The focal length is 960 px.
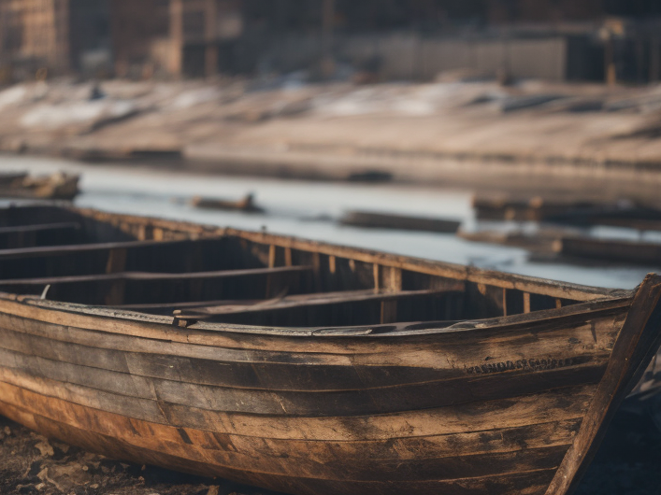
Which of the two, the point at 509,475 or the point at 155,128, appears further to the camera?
the point at 155,128

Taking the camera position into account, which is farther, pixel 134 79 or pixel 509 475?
pixel 134 79

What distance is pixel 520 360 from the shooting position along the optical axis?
527cm

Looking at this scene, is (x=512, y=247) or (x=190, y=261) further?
(x=512, y=247)

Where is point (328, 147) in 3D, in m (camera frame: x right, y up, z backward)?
(-0.10, 4.70, -45.20)

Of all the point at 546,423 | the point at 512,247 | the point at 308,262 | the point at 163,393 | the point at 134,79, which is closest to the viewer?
the point at 546,423

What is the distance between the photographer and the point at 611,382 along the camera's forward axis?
5.16 meters

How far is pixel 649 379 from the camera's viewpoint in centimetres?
886

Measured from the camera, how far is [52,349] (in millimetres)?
6987

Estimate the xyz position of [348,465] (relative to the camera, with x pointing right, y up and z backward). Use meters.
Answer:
(0.11, -1.36, -5.98)

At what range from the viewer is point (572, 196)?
27.9 m

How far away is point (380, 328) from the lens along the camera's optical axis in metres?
6.45

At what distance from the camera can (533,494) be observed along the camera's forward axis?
5.61m

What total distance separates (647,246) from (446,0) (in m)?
59.0

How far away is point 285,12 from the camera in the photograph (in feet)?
257

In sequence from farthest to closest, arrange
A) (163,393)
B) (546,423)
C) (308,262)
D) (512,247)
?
(512,247)
(308,262)
(163,393)
(546,423)

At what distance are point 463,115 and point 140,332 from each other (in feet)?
129

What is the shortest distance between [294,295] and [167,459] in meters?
2.52

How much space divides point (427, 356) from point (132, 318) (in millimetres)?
2056

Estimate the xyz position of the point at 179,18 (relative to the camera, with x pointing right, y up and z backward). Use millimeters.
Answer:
(-12297, 18631, -77937)

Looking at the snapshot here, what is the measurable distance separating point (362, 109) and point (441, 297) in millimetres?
42179

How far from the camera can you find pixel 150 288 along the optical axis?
8964 mm

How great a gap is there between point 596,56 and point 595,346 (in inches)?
1963
